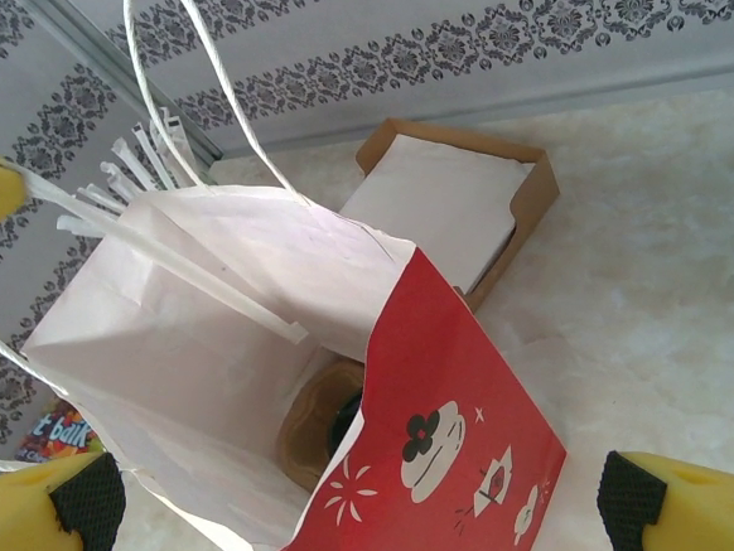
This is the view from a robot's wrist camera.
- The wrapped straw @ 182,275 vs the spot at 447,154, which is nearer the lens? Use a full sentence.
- Weighing the wrapped straw @ 182,275 against the spot at 447,154 for camera distance, the nearer is the wrapped straw @ 182,275.
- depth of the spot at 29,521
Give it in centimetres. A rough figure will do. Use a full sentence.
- The camera sees the spot at 29,521 at a depth of 7 cm.
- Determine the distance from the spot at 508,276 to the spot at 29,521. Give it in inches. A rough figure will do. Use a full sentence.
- Measured point to point, the spot at 508,276 and the spot at 29,521 are 17 in apart.
